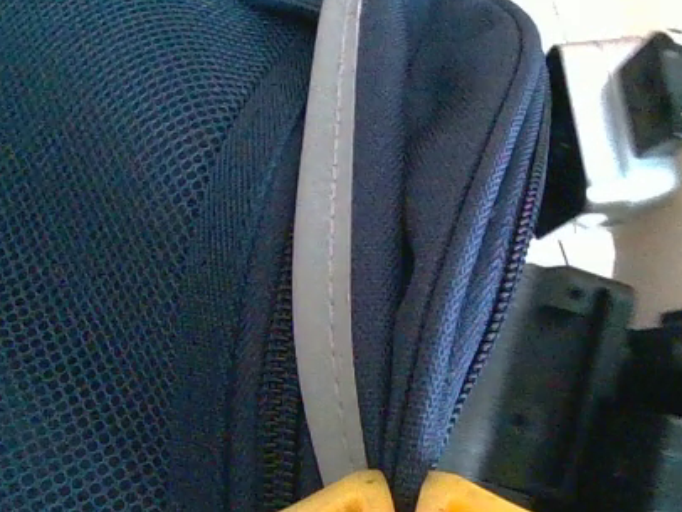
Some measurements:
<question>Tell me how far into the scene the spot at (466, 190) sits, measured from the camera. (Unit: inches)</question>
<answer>4.0</answer>
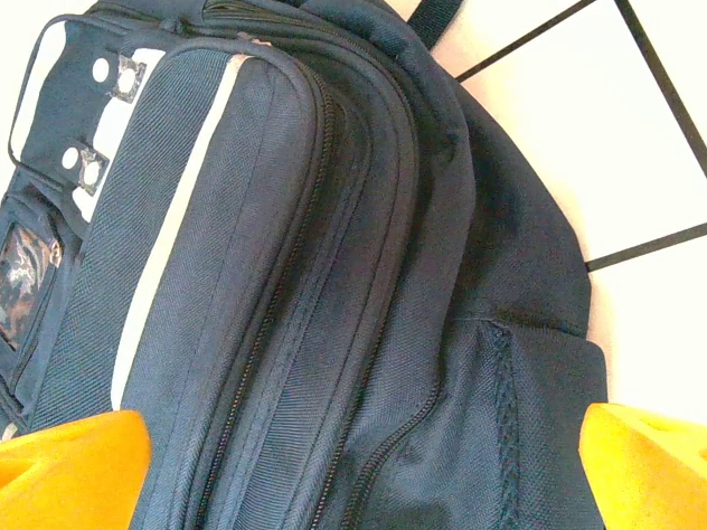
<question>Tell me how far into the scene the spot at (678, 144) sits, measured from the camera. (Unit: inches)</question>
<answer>5.9</answer>
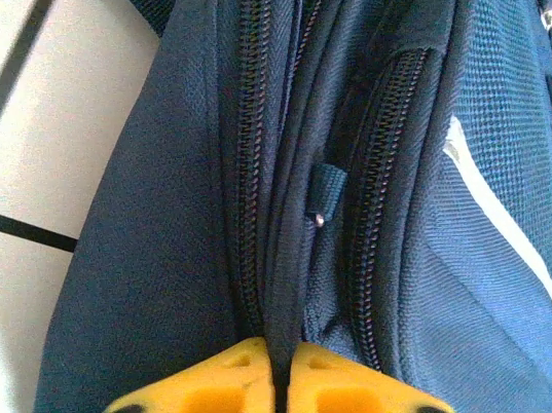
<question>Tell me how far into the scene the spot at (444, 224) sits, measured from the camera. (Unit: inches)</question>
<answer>4.9</answer>
